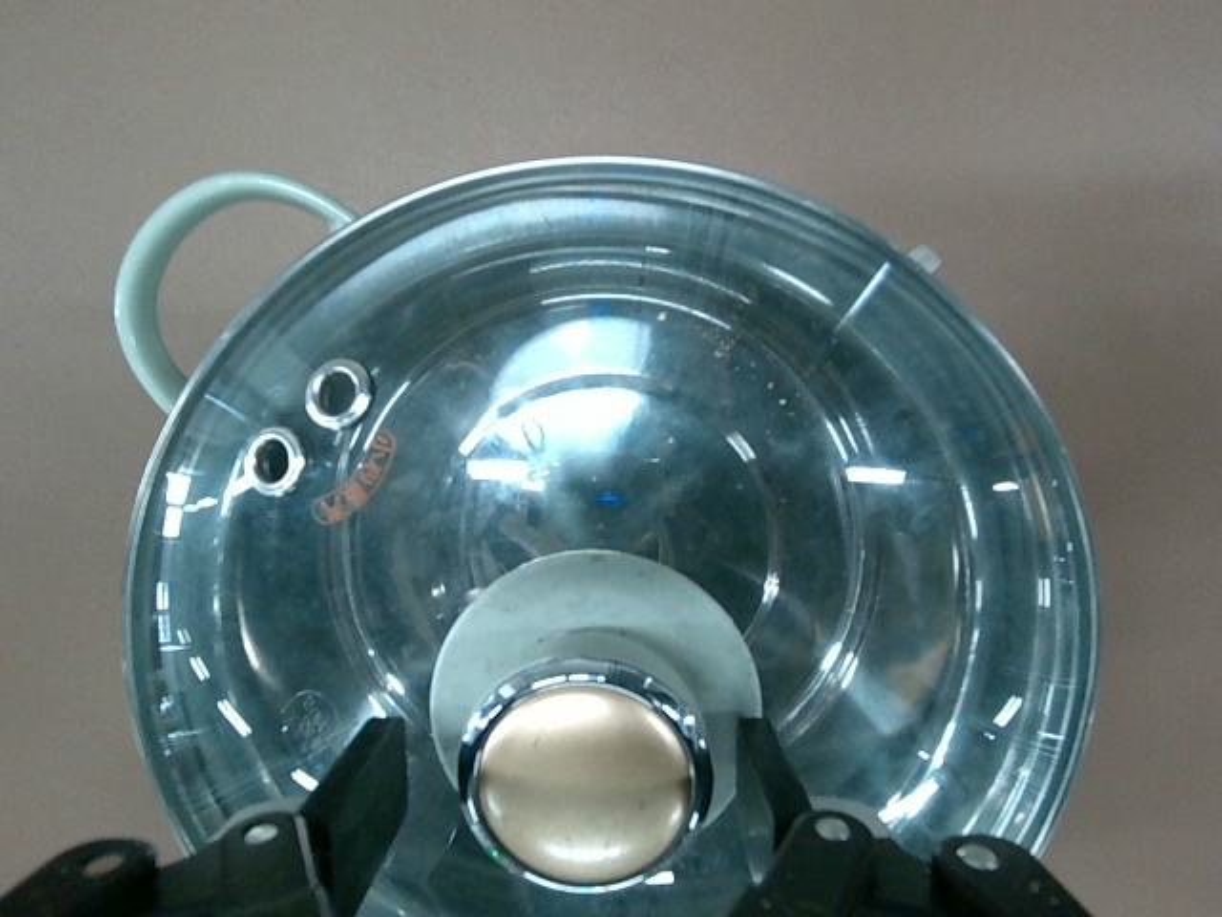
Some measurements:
Query: Planning a pinch grasp on the tan knob: how wide is it?
Result: 37 millimeters
Query: In terms of depth, which comes first from the camera: the pale loop handle or the tan knob?
Result: the tan knob
